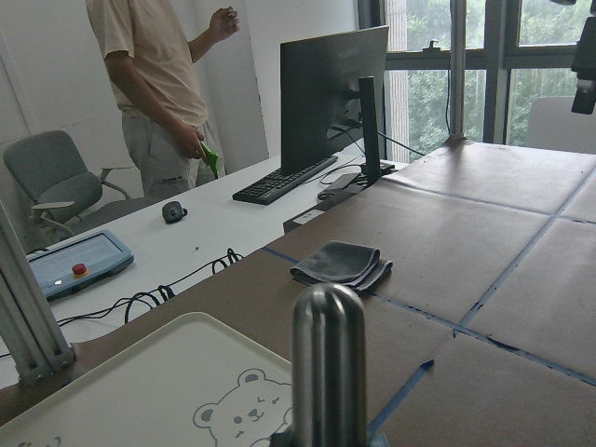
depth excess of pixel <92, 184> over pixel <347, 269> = 162 centimeters
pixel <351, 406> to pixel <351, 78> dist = 118 centimeters
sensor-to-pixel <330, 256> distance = 76 centimeters
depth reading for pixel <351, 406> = 12 centimeters
